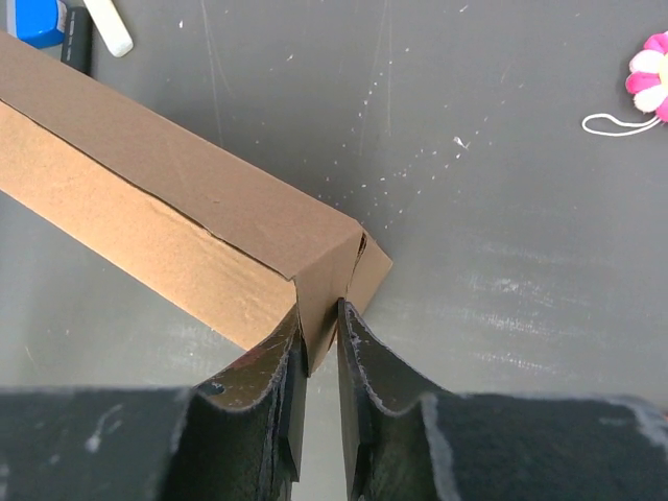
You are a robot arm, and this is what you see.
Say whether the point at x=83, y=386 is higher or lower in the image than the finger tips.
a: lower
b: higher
a
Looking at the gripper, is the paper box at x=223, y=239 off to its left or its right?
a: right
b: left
b
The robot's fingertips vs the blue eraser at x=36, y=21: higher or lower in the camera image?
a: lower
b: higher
a
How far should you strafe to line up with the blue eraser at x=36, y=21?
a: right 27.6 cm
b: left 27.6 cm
b
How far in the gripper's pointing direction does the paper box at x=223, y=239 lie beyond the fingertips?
1.7 cm
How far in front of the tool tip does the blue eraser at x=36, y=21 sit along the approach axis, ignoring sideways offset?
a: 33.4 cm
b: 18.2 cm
a
